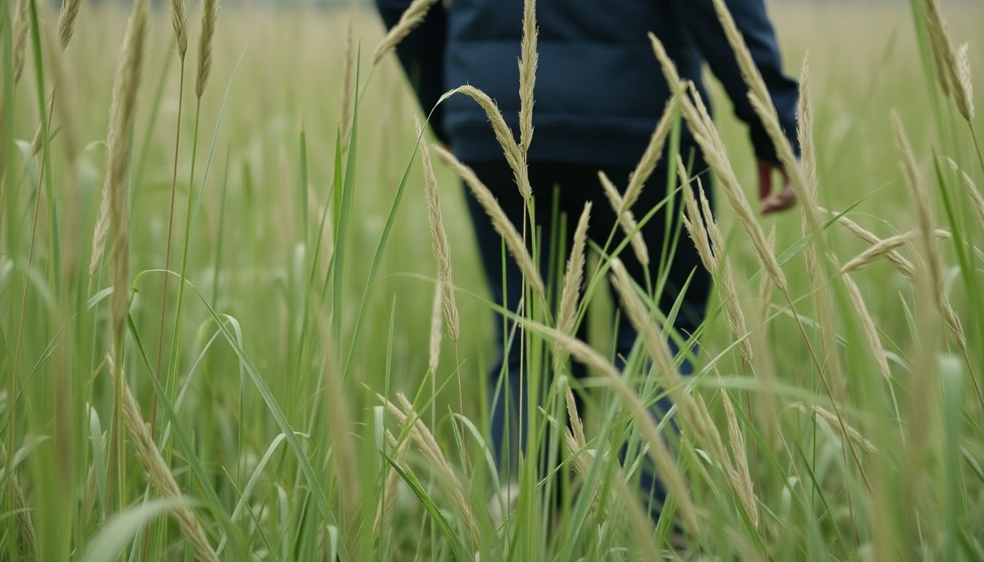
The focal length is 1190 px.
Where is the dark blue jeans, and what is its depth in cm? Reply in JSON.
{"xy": [598, 231], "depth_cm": 242.9}
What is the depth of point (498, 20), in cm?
226.1
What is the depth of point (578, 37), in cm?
223.3
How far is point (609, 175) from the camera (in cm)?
231.6
